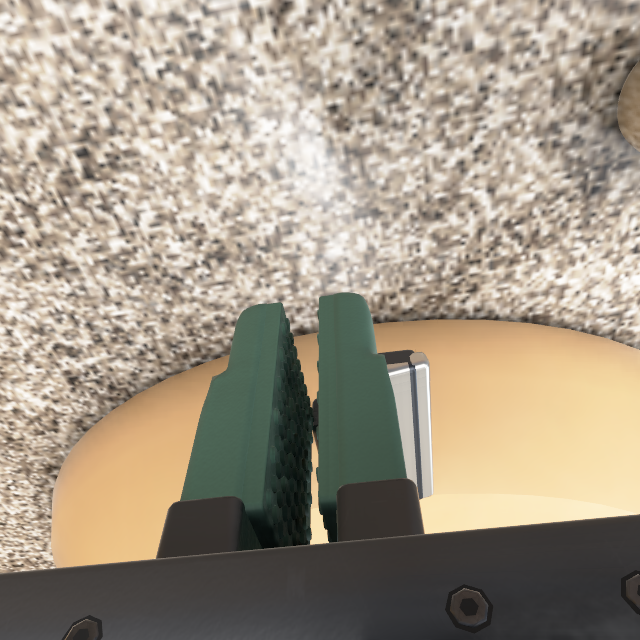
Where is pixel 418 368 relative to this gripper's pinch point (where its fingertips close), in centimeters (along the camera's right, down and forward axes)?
(2.6, 0.3, 0.6)

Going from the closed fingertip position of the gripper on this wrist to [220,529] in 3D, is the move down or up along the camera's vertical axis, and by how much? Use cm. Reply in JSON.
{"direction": "down", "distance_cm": 1.9}

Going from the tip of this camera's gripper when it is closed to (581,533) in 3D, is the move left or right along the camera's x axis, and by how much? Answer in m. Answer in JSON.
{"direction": "right", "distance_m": 0.031}

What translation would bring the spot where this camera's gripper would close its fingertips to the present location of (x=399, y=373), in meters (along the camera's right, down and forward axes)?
(0.021, 0.004, 0.005)

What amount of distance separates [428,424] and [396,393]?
0.058ft

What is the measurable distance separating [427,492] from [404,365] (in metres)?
0.056

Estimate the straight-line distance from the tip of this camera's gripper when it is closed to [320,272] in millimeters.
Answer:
176

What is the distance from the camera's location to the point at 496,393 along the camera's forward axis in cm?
29.3

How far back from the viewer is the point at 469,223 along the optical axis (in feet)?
0.941

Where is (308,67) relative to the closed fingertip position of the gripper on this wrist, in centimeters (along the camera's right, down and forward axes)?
(-0.4, -12.1, 10.5)

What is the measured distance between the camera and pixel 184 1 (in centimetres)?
21.9

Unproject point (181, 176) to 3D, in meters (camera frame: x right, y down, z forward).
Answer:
(-0.068, -0.071, 0.266)

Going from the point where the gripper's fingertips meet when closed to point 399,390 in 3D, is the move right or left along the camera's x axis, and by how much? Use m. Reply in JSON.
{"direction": "right", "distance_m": 0.022}

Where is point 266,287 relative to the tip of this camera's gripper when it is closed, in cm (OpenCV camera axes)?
(-3.0, -2.8, 17.8)

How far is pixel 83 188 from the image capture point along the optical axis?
268mm

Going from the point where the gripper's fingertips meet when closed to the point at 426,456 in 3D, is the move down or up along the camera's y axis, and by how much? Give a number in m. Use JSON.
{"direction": "down", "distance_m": 0.031}

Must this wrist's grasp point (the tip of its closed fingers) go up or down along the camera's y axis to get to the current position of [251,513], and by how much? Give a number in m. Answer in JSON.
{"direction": "down", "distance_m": 0.019}

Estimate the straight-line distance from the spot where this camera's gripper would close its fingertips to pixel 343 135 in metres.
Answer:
0.158

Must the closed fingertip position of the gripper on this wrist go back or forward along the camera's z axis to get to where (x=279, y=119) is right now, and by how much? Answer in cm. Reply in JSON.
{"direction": "forward", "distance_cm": 11.9}
